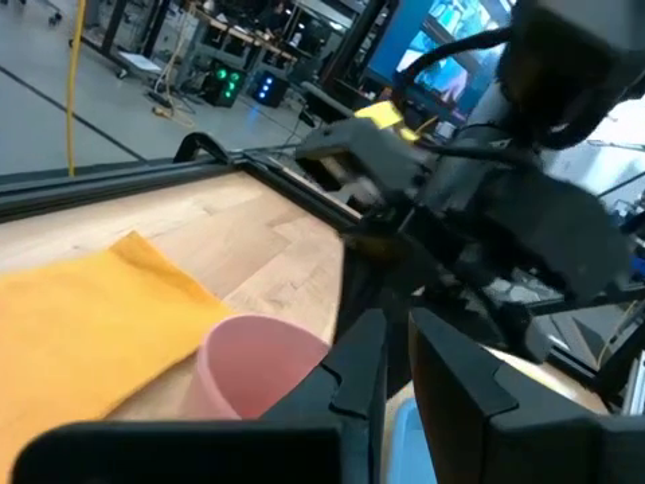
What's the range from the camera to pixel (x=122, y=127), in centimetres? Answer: 271.9 cm
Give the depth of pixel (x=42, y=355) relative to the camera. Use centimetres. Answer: 24.8 cm
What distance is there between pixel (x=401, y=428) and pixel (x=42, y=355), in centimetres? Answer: 25.0 cm
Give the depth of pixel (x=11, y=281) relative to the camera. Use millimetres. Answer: 280 mm
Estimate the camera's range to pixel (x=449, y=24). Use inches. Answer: 48.5 in
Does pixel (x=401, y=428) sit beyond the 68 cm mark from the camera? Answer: no
